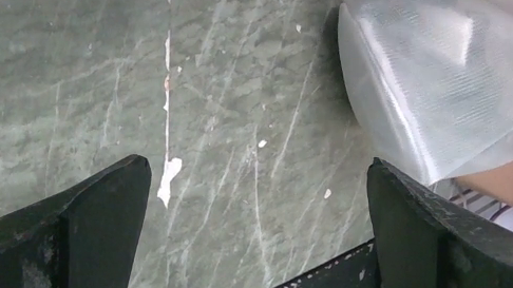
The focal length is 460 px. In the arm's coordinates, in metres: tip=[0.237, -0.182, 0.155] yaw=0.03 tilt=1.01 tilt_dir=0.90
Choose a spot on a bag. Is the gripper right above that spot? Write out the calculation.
Bag: pixel (464, 35)
Going straight down, the gripper lands at: (75, 107)
Error right in the picture ≈ 0.198 m
Error up in the picture ≈ 0.041 m
Picture right, in the arm's axes = (cos(yaw), sin(yaw)) = (cos(0.03), sin(0.03)) = (1.000, 0.030)
Picture up, in the arm's axes = (-sin(yaw), cos(yaw)) = (-0.030, 1.000)
Move = error right · picture right + error up · picture up = 0.198 · (1.000, 0.030) + 0.041 · (-0.030, 1.000) = (0.197, 0.047) m
Goal = tip + move = (0.237, -0.182) + (0.197, 0.047) = (0.434, -0.135) m
Distance to move = √(0.197² + 0.047²) = 0.203 m
Lined up (within 0.02 m)? 0.203 ≥ 0.02, so no
